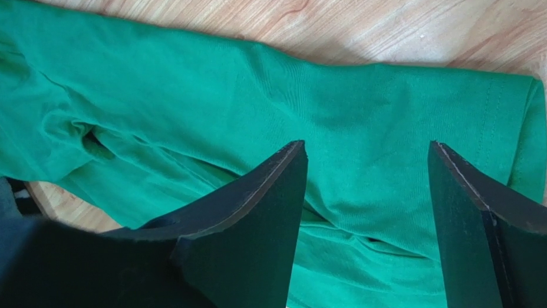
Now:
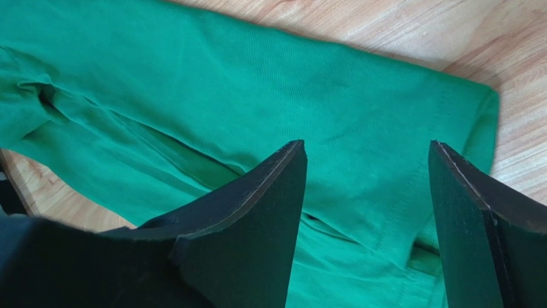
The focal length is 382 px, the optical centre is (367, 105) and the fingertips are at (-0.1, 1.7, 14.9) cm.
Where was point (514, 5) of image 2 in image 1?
[504, 5]
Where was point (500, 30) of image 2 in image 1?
[493, 30]
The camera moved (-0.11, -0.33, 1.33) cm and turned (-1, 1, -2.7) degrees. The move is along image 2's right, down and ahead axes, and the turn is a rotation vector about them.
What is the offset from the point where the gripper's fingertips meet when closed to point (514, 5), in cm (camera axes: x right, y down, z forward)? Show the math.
Same point in image 1: (504, 5)
Lens distortion: small
Corrected for the turn = (504, 5) rotated by (1, -1, 2.7) degrees = (502, 5)
Shift in x = 502 - 514 = -12 px
Pixels from centre = 502 - 367 = 135 px
Depth = (focal length * move right - pixels from centre * move ahead) / shift = (382 * (-0.11) - 135 * 1.33) / (-12) = (-42.02 - 179.55) / (-12) = -221.57 / (-12) = 18.5 cm
Right of the camera = (x - centre x) * depth / focal length = (514 - 367) * 18.5 / 382 = 7.1 cm
Down from the camera = (y - centre y) * depth / focal length = (5 - 105) * 18.5 / 382 = -4.8 cm
Offset = (right, down, depth) - fingertips = (7.1, -4.8, 18.5) - (-0.1, 1.7, 14.9) = (7.2, -6.5, 3.6) cm
Would closing now pinch that exact spot? no
